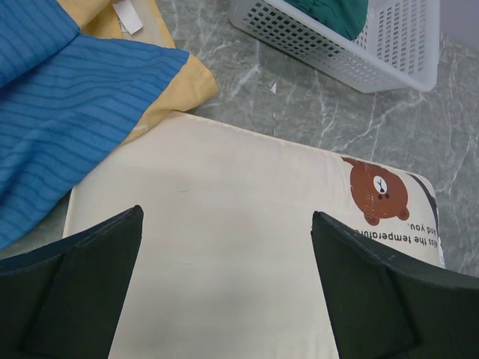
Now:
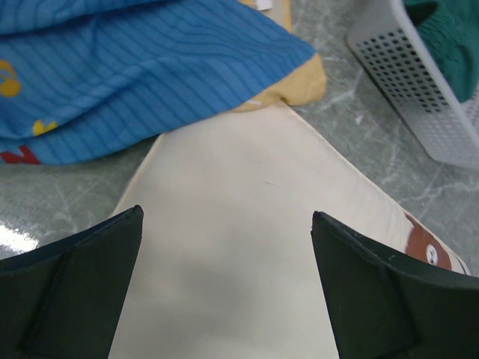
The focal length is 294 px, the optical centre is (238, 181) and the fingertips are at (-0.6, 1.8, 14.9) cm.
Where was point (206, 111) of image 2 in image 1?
[99, 154]
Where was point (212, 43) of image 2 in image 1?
[89, 88]
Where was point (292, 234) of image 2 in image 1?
[226, 226]
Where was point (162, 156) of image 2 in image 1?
[79, 206]
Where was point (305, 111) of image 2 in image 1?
[217, 104]
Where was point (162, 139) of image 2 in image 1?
[74, 192]
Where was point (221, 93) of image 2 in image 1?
[105, 133]
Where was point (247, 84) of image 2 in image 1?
[125, 115]
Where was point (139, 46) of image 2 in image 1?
[30, 117]
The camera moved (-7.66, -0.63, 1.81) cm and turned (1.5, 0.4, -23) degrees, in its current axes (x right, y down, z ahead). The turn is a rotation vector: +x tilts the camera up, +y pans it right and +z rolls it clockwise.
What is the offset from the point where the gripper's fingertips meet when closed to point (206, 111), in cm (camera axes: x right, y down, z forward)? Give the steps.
Match in image 1: (99, 154)
Lens distortion: small
Corrected for the turn = (99, 154) rotated by (-1.5, -0.4, 23) degrees = (117, 109)
Parallax in x = 117 - 206 = -89 px
Pixels from centre = 117 - 238 = -121 px
Depth = (focal length · move right - pixels from centre · move ahead) / parallax = (294 · (-7.66) - (-121) · 1.81) / (-89) = (-2252.04 - (-219.01)) / (-89) = -2033.03 / (-89) = 22.8 cm
Right of the camera = (x - centre x) · depth / focal length = (206 - 238) · 22.8 / 294 = -2.5 cm
Down from the camera = (y - centre y) · depth / focal length = (111 - 181) · 22.8 / 294 = -5.4 cm
From the fingertips = (right, down, depth) - fingertips = (-2.5, -5.4, 22.8) - (-0.6, 1.8, 14.9) = (-1.9, -7.2, 7.9) cm
Between the fingers? no
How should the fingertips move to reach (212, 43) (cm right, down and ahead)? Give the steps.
Match in image 1: (89, 88)
Lens distortion: small
Corrected for the turn = (89, 88) rotated by (-1.5, -0.4, 23) degrees = (134, 45)
Parallax in x = 134 - 212 = -78 px
Pixels from centre = 134 - 238 = -104 px
Depth = (focal length · move right - pixels from centre · move ahead) / parallax = (294 · (-7.66) - (-104) · 1.81) / (-78) = (-2252.04 - (-188.24)) / (-78) = -2063.8 / (-78) = 26.5 cm
Right of the camera = (x - centre x) · depth / focal length = (212 - 238) · 26.5 / 294 = -2.3 cm
Down from the camera = (y - centre y) · depth / focal length = (43 - 181) · 26.5 / 294 = -12.4 cm
From the fingertips = (right, down, depth) - fingertips = (-2.3, -12.4, 26.5) - (-0.6, 1.8, 14.9) = (-1.7, -14.2, 11.6) cm
Between the fingers? no
